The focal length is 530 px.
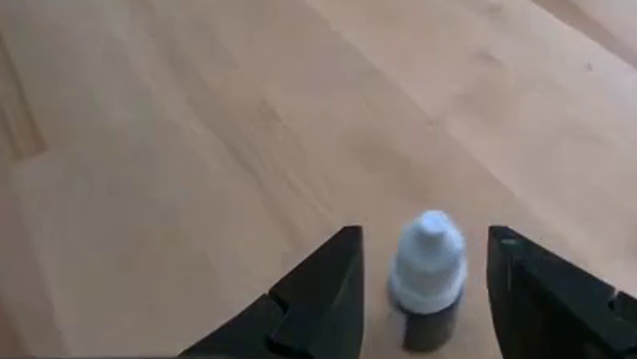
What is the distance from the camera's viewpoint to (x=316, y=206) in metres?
0.172

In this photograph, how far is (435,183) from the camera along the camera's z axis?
0.570 ft

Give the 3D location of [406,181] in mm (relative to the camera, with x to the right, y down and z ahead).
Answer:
(30, 1, 175)

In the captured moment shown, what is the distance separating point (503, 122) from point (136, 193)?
5.18 inches

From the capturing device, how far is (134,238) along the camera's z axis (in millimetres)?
170

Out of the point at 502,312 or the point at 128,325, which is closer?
the point at 502,312

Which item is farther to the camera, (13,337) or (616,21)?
(616,21)

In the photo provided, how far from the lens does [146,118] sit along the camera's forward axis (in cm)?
20.4

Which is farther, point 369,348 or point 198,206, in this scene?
point 198,206

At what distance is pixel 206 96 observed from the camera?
210 mm

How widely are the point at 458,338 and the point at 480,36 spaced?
0.454ft

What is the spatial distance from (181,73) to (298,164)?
0.071 metres

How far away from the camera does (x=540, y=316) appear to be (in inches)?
2.94

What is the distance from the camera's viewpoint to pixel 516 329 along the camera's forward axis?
8.5 centimetres

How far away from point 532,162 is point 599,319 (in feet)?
0.398

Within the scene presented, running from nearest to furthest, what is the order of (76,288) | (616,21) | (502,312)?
1. (502,312)
2. (76,288)
3. (616,21)

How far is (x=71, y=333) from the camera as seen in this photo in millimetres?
152

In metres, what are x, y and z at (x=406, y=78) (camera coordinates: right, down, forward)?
(0.036, -0.041, 0.208)

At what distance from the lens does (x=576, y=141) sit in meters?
0.180

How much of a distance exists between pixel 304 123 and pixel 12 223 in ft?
0.327

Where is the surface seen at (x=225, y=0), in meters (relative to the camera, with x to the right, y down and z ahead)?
(-0.044, -0.085, 0.252)

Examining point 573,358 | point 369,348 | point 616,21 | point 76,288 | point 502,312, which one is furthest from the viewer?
point 616,21

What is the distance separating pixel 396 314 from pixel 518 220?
0.165 feet
